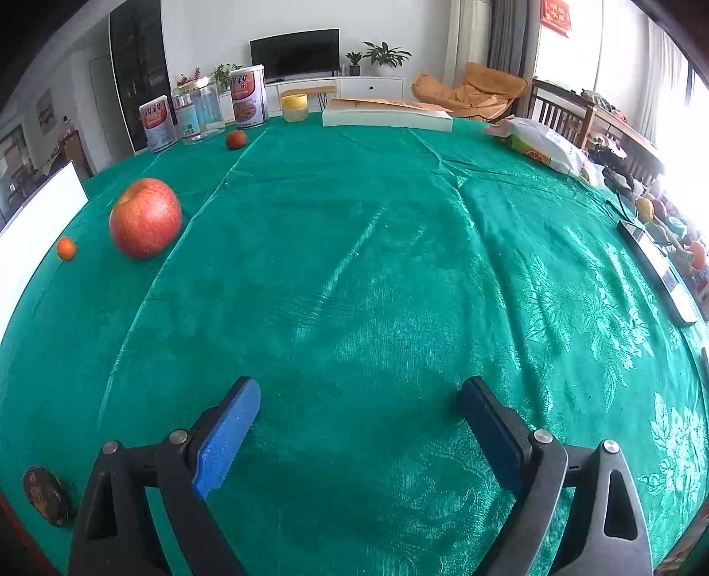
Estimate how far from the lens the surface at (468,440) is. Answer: The camera is 10.2 centimeters from the surface at (468,440).
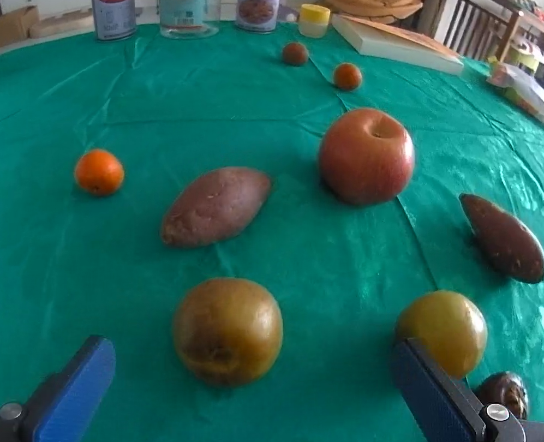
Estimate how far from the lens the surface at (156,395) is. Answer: The camera is 13.8 centimeters from the surface at (156,395).
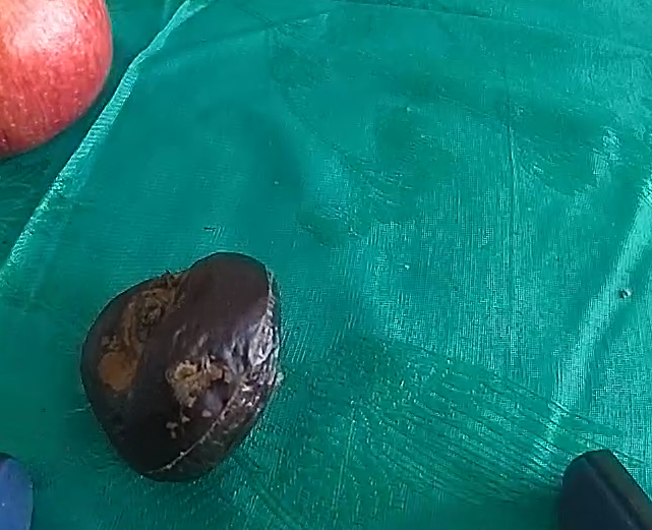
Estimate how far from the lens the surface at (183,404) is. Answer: The camera is 9.5 centimeters from the surface at (183,404).
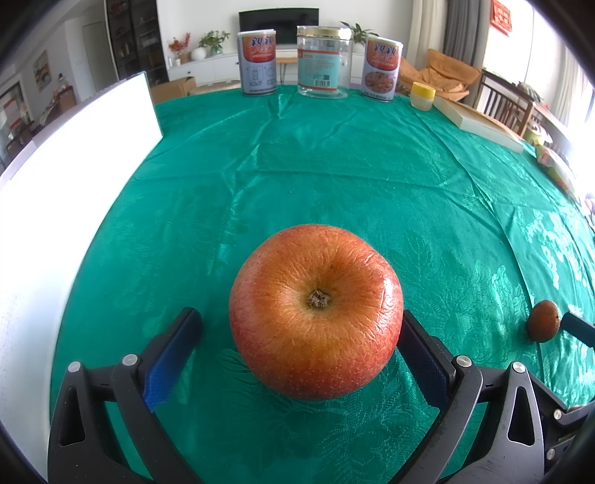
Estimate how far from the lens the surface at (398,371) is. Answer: The camera is 9.6 centimeters from the surface at (398,371).
